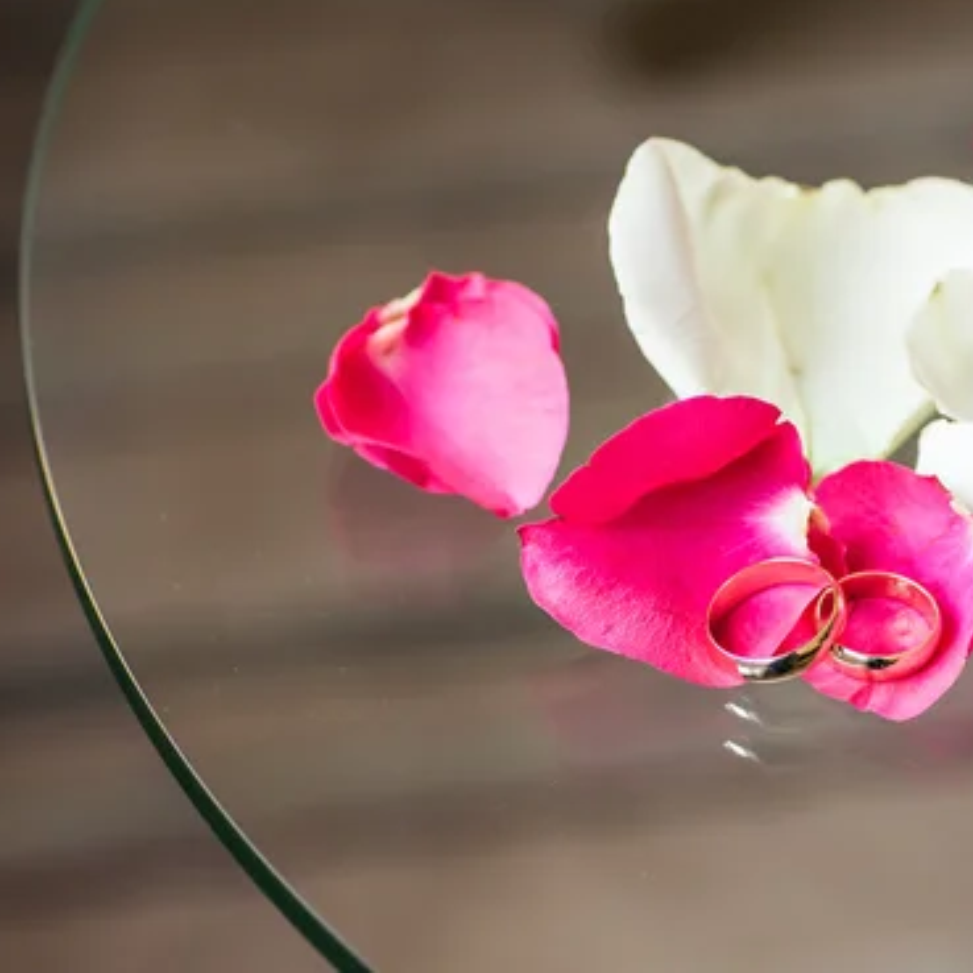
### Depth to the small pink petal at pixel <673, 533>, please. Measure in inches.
17

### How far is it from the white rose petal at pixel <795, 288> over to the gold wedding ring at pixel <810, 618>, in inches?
2

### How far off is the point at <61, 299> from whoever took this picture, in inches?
19

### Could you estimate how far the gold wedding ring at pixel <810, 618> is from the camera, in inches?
17

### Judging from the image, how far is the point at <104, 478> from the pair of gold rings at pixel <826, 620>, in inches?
5

